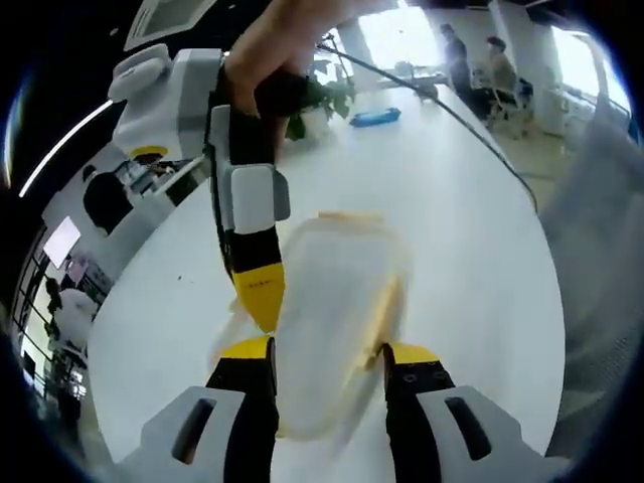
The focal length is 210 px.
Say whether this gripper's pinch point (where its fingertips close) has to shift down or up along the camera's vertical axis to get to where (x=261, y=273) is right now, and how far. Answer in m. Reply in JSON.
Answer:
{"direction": "up", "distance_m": 0.035}

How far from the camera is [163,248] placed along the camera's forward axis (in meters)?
0.52

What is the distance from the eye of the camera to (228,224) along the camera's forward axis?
9.2 centimetres

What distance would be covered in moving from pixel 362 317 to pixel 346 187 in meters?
0.24

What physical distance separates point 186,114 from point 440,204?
0.29 meters

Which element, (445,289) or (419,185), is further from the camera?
(419,185)

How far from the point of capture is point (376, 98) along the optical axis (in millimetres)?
1098

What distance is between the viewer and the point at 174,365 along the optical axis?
0.677 feet

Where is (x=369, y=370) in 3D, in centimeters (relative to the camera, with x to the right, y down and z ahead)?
(3.4, 10.4, 14.9)

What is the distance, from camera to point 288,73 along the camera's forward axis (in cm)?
10.0

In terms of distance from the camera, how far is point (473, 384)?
109mm

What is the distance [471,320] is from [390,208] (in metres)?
0.19

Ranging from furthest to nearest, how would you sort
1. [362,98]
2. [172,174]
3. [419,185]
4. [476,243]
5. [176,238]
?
[172,174]
[362,98]
[176,238]
[419,185]
[476,243]

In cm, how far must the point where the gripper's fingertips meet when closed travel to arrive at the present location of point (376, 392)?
8.1

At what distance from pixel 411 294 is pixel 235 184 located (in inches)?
6.92

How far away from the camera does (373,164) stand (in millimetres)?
403

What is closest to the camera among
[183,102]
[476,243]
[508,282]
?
[183,102]

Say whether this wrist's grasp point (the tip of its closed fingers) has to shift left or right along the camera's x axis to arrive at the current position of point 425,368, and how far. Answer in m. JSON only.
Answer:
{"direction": "right", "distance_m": 0.044}

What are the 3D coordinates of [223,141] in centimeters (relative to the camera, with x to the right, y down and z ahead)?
(-4.9, -4.7, 8.3)

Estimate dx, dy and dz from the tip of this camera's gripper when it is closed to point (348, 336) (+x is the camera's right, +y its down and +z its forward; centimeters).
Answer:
(2.2, 3.5, 5.8)

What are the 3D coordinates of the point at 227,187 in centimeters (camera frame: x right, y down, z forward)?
(-4.5, -2.5, 8.7)

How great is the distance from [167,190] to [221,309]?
2.87 meters

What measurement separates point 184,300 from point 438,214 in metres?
0.42

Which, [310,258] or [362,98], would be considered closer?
[310,258]

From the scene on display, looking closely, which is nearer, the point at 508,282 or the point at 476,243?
the point at 508,282

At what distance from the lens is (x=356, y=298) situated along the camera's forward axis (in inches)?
8.22

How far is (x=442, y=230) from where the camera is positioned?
0.750 ft
